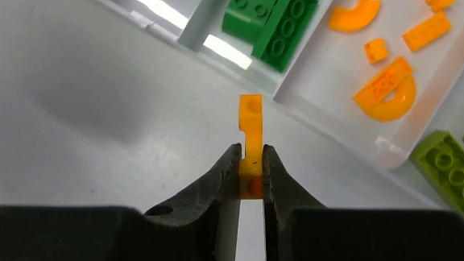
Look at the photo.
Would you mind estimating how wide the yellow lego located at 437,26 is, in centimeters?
1.6 centimeters.
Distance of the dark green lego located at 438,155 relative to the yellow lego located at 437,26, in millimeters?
99 millimeters.
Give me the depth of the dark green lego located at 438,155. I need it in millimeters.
236 millimeters.
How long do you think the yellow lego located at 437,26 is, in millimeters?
35 millimeters.
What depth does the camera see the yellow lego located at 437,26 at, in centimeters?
24.2 centimeters.
